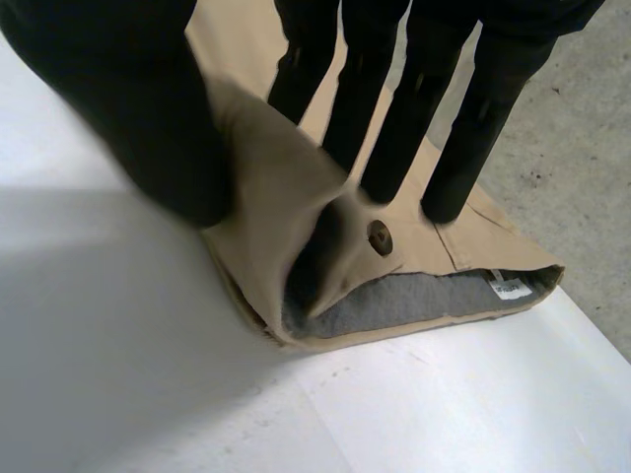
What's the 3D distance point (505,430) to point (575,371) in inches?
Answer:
about 7.1 inches
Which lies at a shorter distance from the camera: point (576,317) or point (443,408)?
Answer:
point (443,408)
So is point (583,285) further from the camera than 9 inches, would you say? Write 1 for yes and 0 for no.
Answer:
1
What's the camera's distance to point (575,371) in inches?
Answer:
about 12.3 inches
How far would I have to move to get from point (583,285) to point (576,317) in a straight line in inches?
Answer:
about 3.4 inches
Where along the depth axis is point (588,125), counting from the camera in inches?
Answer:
about 20.2 inches
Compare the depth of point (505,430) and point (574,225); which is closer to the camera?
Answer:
point (505,430)
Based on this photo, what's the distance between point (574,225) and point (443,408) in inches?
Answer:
about 19.2 inches
